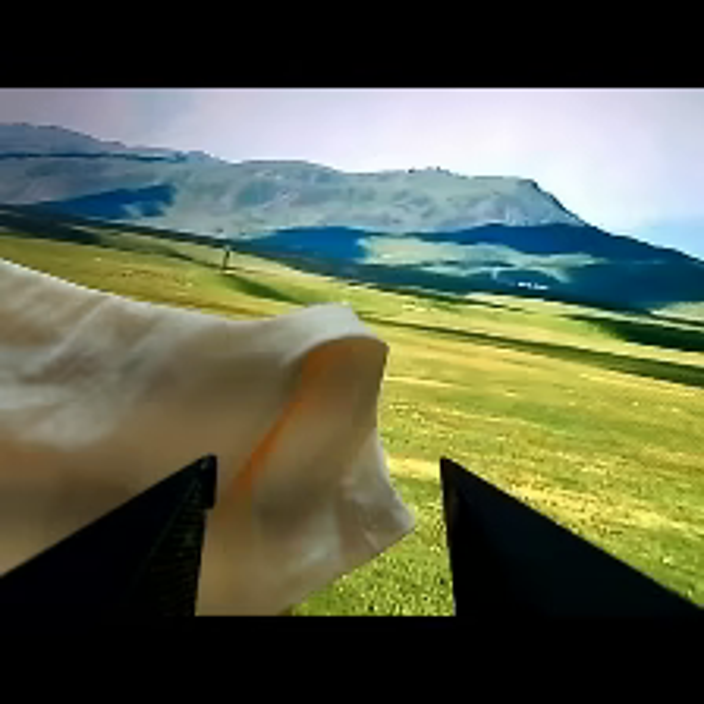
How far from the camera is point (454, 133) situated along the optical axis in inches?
18.43

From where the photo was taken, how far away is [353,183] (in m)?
0.483

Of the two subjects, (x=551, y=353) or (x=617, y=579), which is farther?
(x=551, y=353)

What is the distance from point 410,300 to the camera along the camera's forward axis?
18.32 inches

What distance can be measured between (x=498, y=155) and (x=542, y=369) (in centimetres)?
14.1

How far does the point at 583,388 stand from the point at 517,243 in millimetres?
100

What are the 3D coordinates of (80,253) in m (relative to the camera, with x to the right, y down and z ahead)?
(-0.164, -0.100, 0.524)

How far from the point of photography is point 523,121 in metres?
0.457

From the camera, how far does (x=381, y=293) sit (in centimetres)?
47.0

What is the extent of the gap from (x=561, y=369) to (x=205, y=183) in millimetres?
270

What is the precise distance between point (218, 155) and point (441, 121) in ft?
0.507

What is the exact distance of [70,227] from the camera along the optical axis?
52.8 cm

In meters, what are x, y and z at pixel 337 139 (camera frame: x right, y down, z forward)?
(0.021, -0.169, 0.487)

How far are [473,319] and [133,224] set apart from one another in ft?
0.816

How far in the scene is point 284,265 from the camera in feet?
1.603

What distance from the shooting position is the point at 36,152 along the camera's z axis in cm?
54.1

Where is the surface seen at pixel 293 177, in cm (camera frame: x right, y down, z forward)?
(-0.9, -14.6, 49.3)

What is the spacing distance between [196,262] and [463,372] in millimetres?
199

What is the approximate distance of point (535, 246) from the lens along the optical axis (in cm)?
45.1

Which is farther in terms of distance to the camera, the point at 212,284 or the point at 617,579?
the point at 212,284
